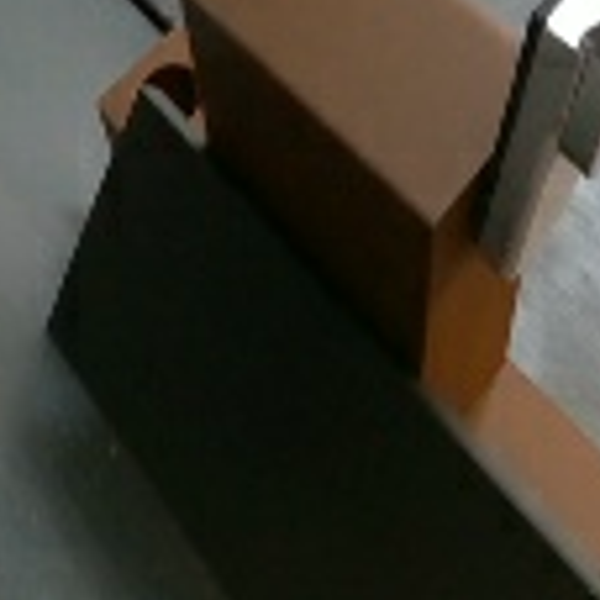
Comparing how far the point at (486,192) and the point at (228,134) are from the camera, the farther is the point at (228,134).
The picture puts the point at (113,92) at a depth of 227 mm.
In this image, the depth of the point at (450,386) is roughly 159 mm.
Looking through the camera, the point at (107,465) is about 169 mm away.
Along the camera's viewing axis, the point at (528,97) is 105 mm out.
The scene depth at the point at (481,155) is 122 mm.
